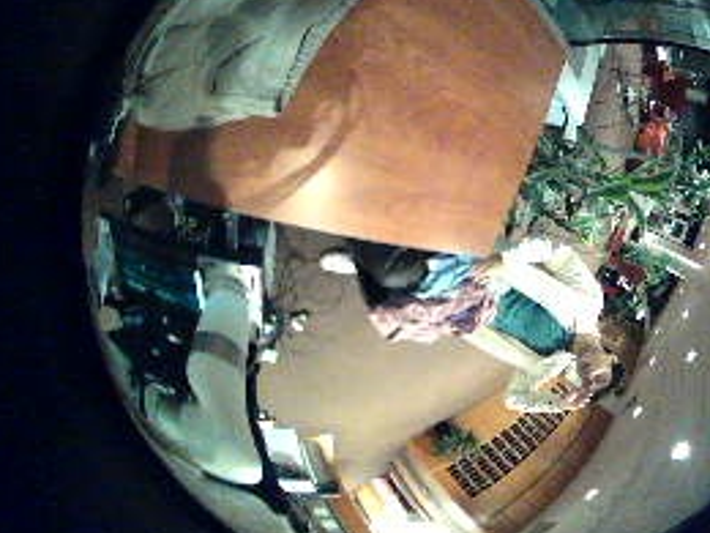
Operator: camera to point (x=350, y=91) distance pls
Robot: ~22 cm.
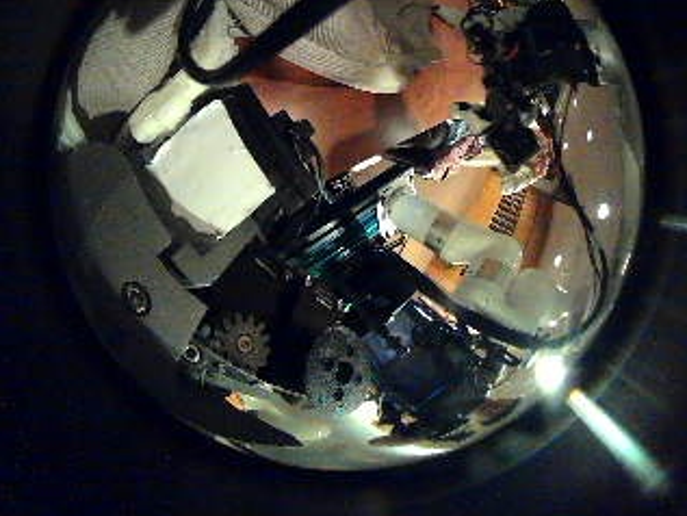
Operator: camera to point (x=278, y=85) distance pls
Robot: ~8 cm.
